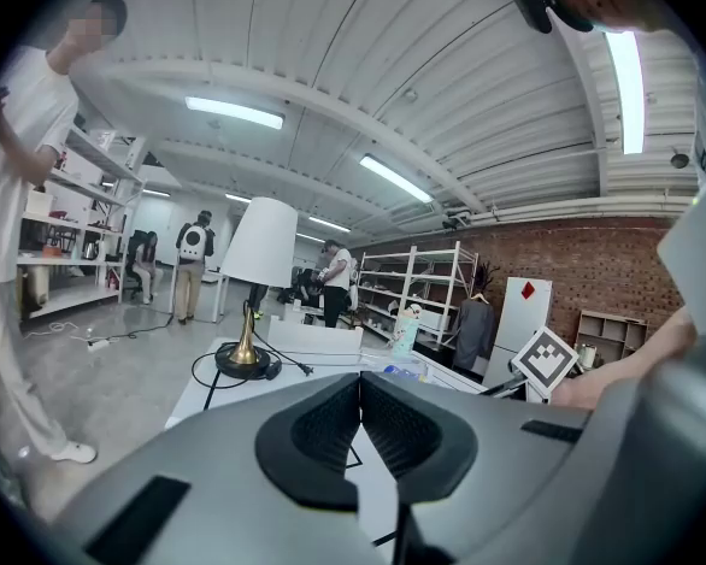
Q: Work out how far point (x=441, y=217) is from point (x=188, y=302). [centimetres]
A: Roughly 446.2 cm in a straight line.
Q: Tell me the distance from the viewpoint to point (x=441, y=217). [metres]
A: About 3.155 m.
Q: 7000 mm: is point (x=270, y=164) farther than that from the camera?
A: nope
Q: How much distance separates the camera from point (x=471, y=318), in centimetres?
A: That's 222.4 cm.
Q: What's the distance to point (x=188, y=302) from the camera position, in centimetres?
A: I'd say 210.8 cm.
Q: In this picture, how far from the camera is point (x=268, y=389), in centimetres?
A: Close to 32.2 cm.
